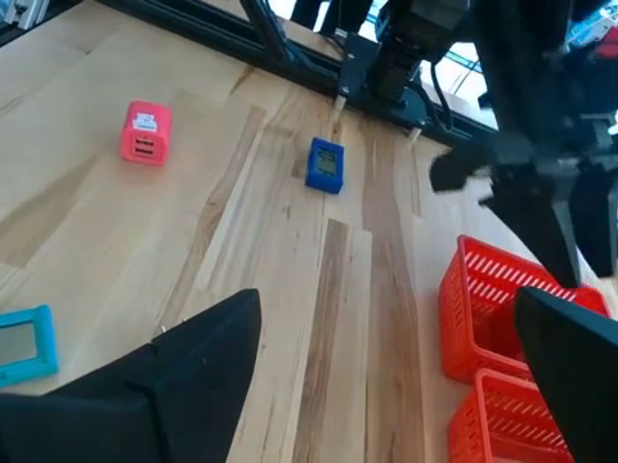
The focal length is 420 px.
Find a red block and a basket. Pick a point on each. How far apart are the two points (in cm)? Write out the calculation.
Red block: at (147, 127), depth: about 32.5 cm
Basket: at (487, 274), depth: about 37.4 cm
Offset in the image plane: about 30.7 cm
Depth offset = 37.4 - 32.5 = 4.9 cm
Total distance = sqrt(offset in the image plane^2 + depth offset^2) = sqrt(30.7^2 + 4.9^2) = 31.1 cm
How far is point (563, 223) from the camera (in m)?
0.254
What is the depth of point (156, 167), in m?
0.346
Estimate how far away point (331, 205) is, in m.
0.405
